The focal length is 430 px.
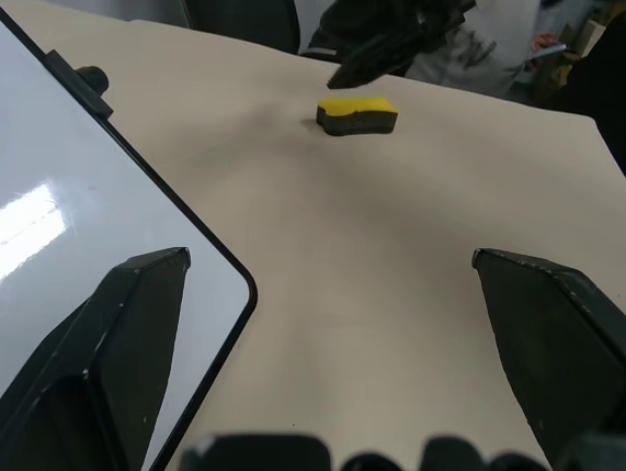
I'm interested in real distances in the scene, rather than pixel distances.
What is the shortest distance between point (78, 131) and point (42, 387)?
0.445 ft

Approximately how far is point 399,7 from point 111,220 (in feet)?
0.74

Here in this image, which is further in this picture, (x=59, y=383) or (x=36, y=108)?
(x=36, y=108)

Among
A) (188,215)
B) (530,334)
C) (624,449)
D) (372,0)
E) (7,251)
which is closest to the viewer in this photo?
(624,449)

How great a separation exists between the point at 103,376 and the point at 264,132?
332 millimetres

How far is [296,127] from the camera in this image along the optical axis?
388mm

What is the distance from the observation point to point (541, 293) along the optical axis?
3.07 inches

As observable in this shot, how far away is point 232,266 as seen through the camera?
195mm

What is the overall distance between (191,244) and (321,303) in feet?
0.26

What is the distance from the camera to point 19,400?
55 mm

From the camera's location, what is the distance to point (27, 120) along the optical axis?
0.15m

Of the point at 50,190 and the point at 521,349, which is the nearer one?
the point at 521,349

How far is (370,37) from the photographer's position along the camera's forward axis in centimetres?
30.1

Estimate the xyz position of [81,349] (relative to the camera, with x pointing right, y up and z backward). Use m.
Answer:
(-0.033, -0.016, -0.059)

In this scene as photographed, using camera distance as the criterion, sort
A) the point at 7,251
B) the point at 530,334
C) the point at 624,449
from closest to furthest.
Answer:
the point at 624,449 → the point at 530,334 → the point at 7,251

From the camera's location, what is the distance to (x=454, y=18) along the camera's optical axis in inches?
10.71

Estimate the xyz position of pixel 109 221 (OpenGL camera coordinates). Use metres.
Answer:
(-0.077, 0.005, -0.159)

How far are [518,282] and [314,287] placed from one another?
0.513ft

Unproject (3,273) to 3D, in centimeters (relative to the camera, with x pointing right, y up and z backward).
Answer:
(-9.5, -1.2, -12.7)

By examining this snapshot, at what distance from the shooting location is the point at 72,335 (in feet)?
0.20

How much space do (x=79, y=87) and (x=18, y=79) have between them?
0.02 metres

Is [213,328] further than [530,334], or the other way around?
[213,328]

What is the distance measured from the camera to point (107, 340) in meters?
0.06
